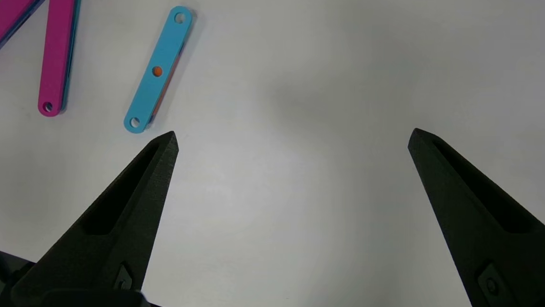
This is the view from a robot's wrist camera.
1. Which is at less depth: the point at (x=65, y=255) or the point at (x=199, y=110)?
the point at (x=65, y=255)
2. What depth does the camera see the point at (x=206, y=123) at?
28.8 cm
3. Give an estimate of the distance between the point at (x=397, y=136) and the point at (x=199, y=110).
18.3 cm
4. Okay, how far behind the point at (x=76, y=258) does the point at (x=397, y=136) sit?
19.8 cm
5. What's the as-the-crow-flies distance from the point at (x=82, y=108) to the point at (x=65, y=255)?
25.1 cm
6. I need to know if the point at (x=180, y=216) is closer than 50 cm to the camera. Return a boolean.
true
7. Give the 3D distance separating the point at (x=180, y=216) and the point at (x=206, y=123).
9.4 cm
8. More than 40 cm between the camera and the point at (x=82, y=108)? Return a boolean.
false
